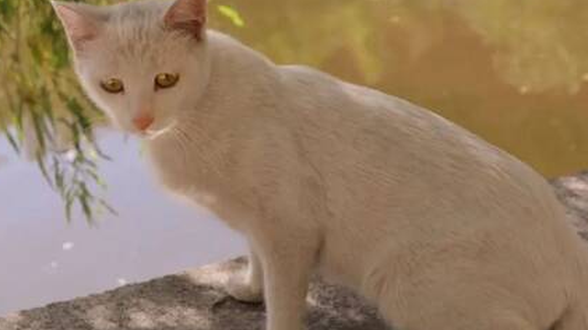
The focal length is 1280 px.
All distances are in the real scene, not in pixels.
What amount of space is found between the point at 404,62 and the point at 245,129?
356cm

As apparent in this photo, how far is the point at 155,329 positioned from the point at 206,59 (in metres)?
0.58

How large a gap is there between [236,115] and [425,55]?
3.68m

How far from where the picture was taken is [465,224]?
214 centimetres

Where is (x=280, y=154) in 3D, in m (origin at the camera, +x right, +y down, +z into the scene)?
(-0.02, -0.02, 2.14)

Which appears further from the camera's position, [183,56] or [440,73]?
[440,73]

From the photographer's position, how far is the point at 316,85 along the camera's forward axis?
226cm

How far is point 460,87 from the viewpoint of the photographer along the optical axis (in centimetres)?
543

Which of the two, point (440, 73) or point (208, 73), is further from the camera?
point (440, 73)

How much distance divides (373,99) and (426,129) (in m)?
0.11

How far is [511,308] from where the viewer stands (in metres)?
2.14

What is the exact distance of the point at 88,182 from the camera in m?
4.71

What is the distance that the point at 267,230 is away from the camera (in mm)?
2152

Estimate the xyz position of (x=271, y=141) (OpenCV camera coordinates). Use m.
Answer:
(-0.04, -0.04, 2.14)

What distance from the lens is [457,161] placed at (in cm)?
219

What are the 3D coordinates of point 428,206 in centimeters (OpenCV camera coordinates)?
(22, 7, 214)

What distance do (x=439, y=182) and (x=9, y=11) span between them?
5.82 ft

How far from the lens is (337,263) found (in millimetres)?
2196

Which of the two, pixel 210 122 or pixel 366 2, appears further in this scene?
pixel 366 2

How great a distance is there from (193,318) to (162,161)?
1.32ft

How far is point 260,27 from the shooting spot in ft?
19.7
